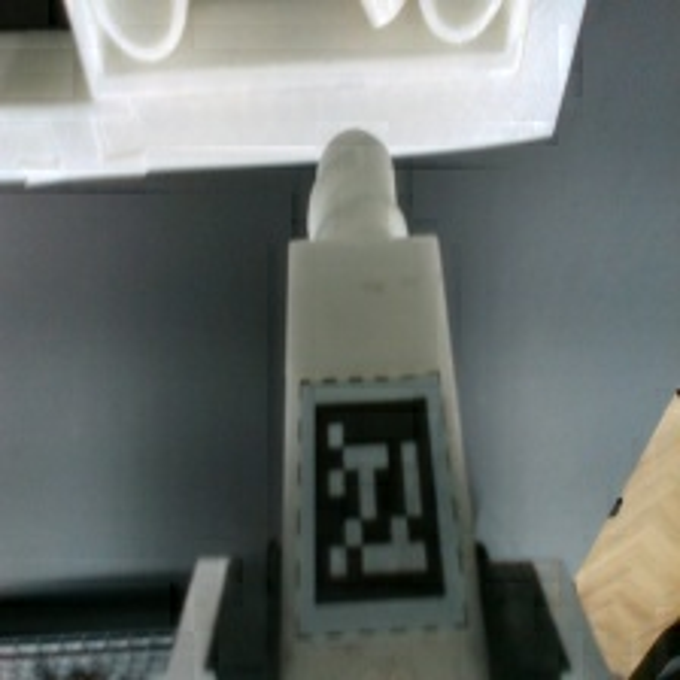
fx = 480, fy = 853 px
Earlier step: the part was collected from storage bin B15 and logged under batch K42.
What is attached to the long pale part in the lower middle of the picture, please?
A square-patterned marker tag
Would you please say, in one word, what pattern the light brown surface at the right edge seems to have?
Herringbone
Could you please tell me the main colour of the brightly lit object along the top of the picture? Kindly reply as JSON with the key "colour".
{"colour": "white"}
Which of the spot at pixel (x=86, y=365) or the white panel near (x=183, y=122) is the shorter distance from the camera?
white panel near (x=183, y=122)
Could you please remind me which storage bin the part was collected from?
Storage bin B15
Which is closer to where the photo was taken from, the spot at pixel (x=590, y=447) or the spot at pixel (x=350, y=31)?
spot at pixel (x=350, y=31)
